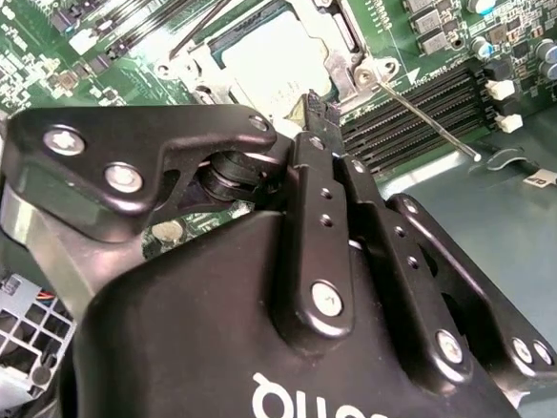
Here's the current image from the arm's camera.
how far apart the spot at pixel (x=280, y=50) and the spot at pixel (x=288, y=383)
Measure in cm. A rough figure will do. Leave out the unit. 15
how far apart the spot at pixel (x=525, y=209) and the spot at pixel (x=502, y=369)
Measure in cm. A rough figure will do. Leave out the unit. 10
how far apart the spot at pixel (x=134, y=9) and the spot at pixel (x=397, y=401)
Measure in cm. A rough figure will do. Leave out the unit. 18
